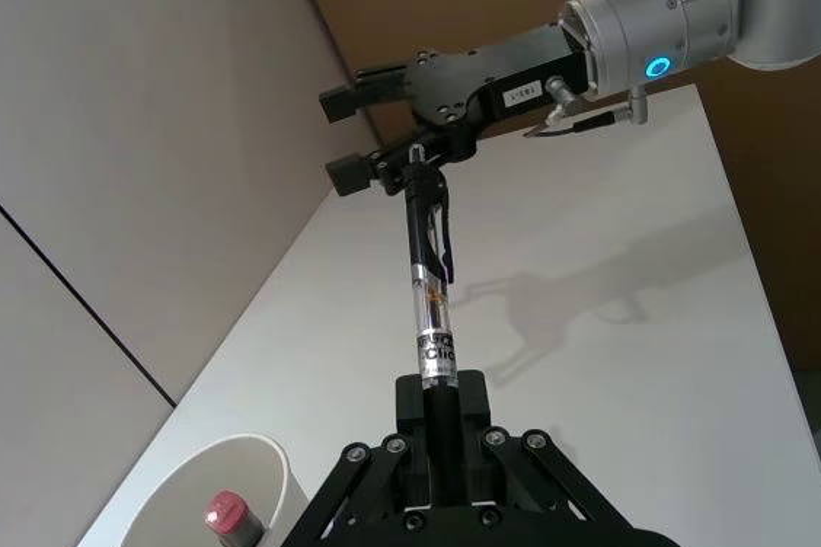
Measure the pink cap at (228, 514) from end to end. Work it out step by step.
Real span ≈ 1.4 cm
Edge pixels: (212, 498), (239, 525)
Apparent span = sqrt((239 - 212)^2 + (525 - 498)^2) = 38 px
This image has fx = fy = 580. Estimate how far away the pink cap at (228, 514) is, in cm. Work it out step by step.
Distance from the camera = focal length * real span / apparent span = 580 * 1.4 / 38 = 21.4 cm
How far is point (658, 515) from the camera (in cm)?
30.0
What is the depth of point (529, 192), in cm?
64.2
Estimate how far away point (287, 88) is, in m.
0.779
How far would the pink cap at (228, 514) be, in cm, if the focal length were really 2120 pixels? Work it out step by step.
Distance from the camera = focal length * real span / apparent span = 2120 * 1.4 / 38 = 78.1 cm
